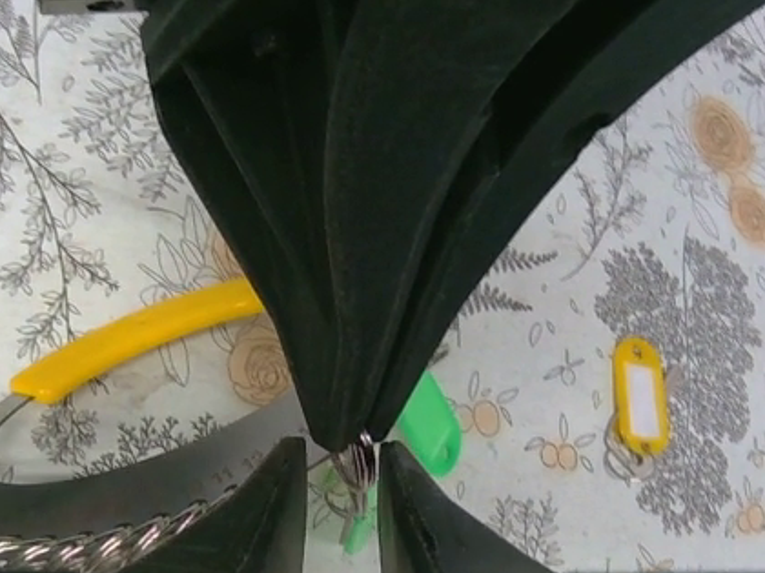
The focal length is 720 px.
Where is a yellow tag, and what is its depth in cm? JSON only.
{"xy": [640, 384], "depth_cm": 28.1}
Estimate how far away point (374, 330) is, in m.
0.115
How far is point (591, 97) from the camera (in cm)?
8.6
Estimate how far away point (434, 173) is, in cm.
9.1
